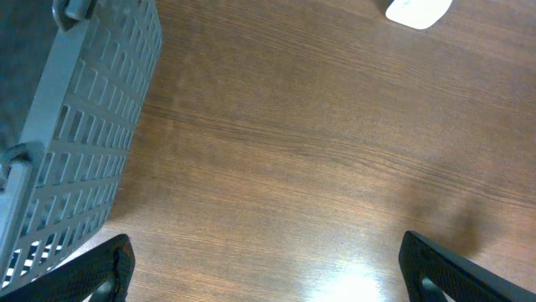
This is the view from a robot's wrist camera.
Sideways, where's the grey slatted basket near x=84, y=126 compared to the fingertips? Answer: 16.9 cm left, roughly.
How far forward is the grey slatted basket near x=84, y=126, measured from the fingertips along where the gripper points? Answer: 16.1 cm from the fingertips.
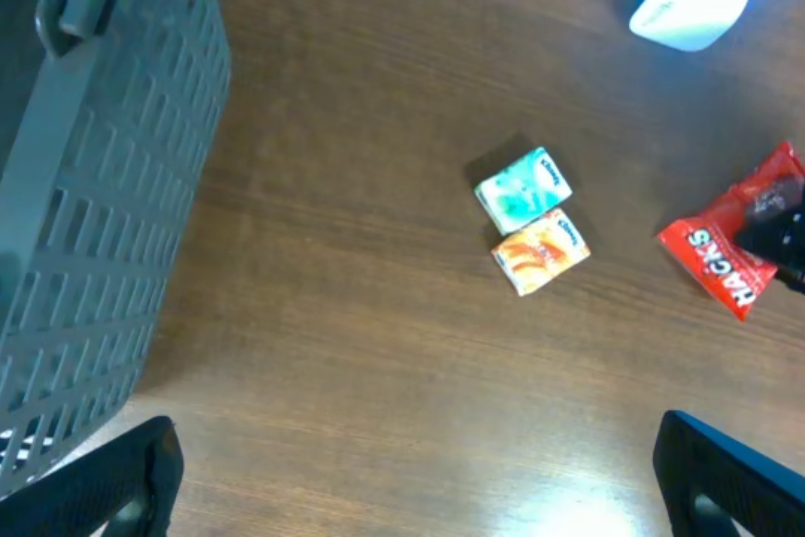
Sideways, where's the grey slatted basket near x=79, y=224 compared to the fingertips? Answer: 16.8 cm left, roughly.
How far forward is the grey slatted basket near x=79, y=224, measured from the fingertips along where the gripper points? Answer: 15.0 cm from the fingertips.
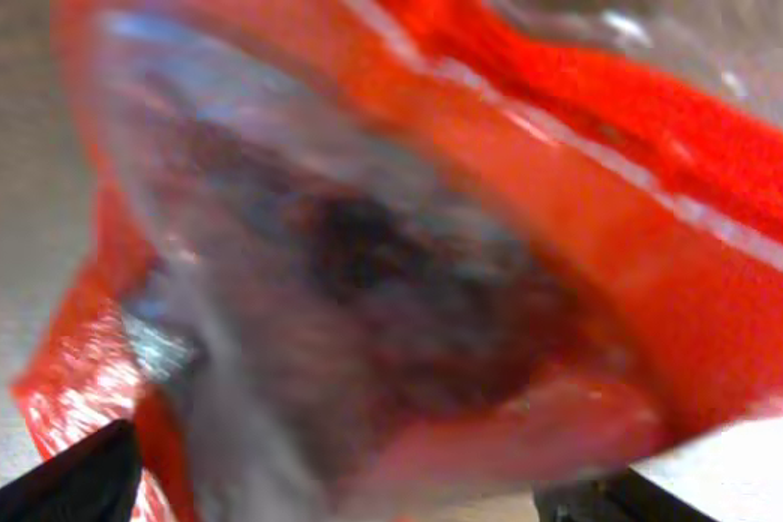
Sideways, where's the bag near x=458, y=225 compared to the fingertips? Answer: 2.4 cm right, roughly.
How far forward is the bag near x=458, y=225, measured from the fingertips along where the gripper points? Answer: 1.8 cm from the fingertips.
